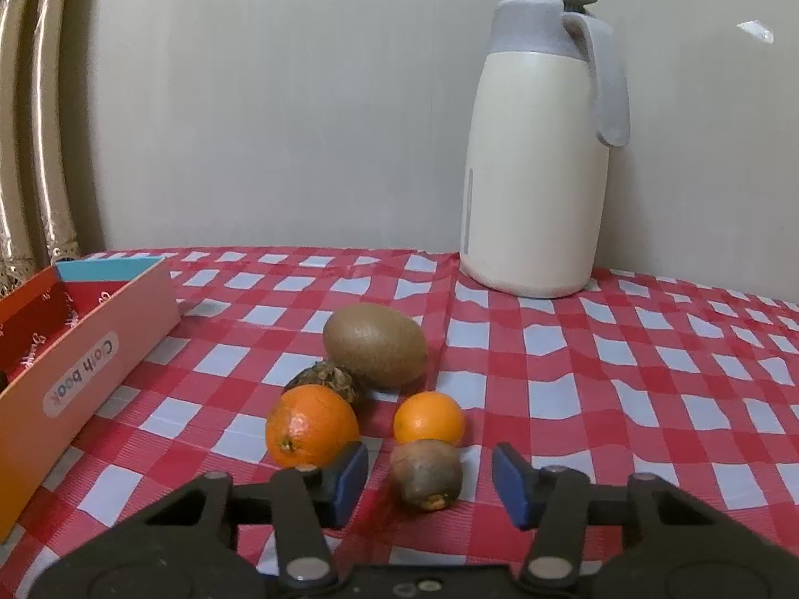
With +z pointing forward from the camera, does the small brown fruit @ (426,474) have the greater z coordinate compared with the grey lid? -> no
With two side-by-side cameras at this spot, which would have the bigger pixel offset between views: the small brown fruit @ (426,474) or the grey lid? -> the small brown fruit
